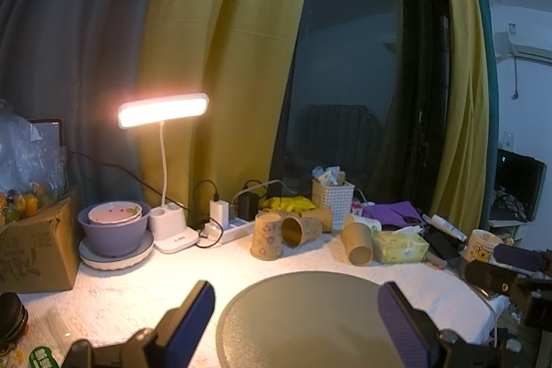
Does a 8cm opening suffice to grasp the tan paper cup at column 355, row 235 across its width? Yes.
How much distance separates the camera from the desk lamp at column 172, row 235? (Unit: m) 0.513m.
